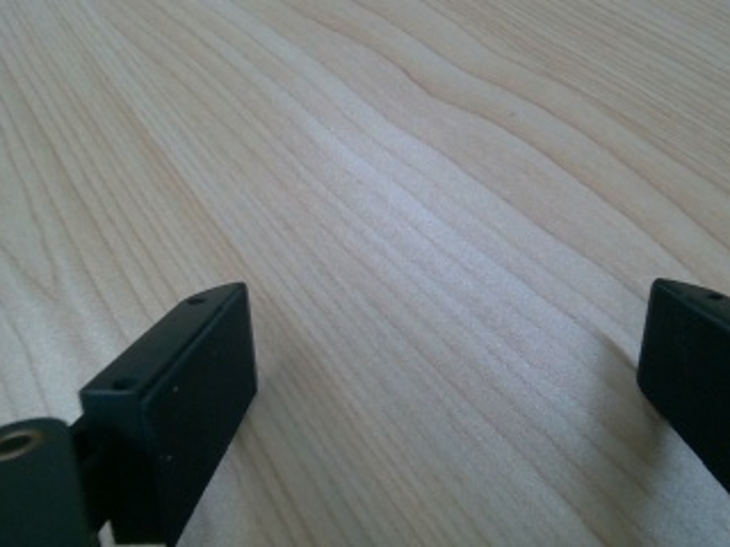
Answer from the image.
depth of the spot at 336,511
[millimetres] About 90 millimetres
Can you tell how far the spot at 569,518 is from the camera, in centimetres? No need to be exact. About 9 centimetres
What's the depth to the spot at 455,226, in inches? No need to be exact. About 5 inches
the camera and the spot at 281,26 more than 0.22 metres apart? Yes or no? No
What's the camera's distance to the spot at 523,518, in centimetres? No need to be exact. About 9 centimetres
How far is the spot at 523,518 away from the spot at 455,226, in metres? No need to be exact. About 0.06 metres
